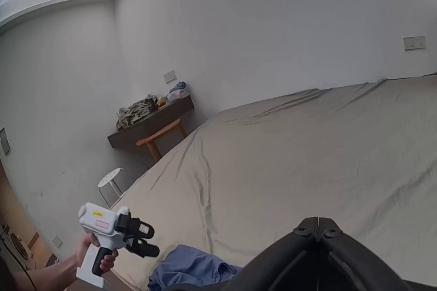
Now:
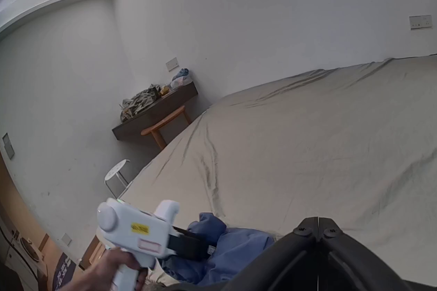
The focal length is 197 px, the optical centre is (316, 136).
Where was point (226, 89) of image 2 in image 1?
[221, 104]
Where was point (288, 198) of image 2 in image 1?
[278, 218]
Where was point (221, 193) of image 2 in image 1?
[214, 210]
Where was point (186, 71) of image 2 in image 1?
[183, 85]
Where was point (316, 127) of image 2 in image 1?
[308, 148]
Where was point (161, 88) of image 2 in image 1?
[158, 99]
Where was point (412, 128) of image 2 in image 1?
[402, 151]
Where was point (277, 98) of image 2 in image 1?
[271, 117]
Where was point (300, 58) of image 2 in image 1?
[295, 77]
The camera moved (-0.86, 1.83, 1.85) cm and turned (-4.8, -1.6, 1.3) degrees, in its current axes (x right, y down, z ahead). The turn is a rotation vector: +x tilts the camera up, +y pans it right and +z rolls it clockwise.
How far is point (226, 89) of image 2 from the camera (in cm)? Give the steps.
Same point in image 1: (221, 104)
Lens distortion: too large to triangulate
Depth ~ 164.2 cm
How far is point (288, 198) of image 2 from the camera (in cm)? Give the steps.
Same point in image 1: (278, 218)
Lens distortion: too large to triangulate
Depth ~ 45.8 cm
